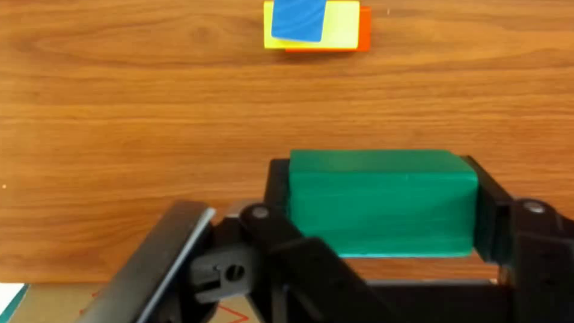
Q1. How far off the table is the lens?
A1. 34.9 cm

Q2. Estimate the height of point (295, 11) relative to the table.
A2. 9.0 cm

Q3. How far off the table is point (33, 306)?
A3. 1.5 cm

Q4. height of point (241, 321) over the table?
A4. 1.6 cm

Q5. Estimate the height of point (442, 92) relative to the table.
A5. 0.0 cm

